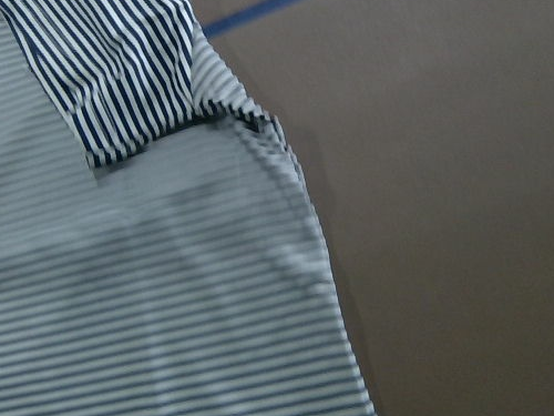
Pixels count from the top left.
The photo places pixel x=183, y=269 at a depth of 11.5 in.
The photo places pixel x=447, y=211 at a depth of 10.4 in.
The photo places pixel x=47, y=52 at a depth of 13.0 in.
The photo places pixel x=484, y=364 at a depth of 9.8 in.
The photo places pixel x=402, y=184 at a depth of 10.7 in.
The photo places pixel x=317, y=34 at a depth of 11.6 in.
